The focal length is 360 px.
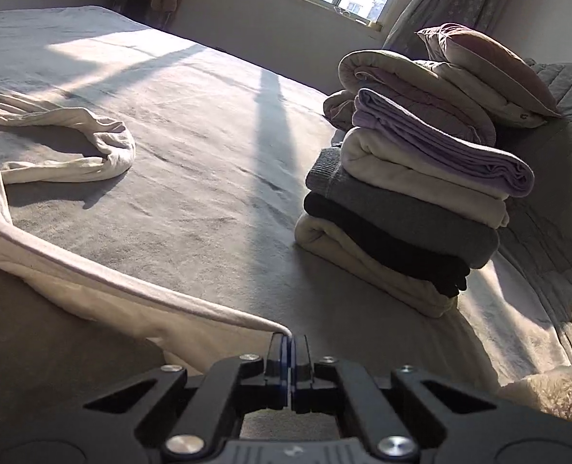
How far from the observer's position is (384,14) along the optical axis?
2.15 m

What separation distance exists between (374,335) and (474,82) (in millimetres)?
895

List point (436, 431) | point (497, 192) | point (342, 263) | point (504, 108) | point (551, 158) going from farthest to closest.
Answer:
point (504, 108), point (551, 158), point (342, 263), point (497, 192), point (436, 431)

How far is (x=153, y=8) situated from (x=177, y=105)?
2.26m

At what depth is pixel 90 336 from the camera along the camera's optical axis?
186 millimetres

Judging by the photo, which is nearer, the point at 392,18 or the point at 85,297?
the point at 85,297

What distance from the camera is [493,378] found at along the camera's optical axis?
304mm

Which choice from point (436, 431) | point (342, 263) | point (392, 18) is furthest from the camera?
point (392, 18)

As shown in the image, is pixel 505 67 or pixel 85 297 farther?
pixel 505 67

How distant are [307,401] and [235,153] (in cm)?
45.5

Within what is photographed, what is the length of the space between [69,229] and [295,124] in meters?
0.63

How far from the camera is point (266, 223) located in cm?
38.7

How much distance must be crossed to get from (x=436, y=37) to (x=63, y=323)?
1.37 meters

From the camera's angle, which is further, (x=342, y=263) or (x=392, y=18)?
(x=392, y=18)

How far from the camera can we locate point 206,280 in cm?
27.5

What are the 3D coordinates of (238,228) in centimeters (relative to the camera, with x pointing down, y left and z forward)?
(-0.4, 4.7, 35.5)

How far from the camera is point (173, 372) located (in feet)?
0.28

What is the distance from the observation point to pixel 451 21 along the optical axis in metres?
1.95

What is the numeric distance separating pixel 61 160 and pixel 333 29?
2.42m

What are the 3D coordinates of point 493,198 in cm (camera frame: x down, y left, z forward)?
(-3.5, -19.9, 30.6)

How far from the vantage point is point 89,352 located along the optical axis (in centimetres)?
17.7

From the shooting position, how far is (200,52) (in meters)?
1.25

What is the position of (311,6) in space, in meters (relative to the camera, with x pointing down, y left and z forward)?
(-1.621, -0.174, 2.207)
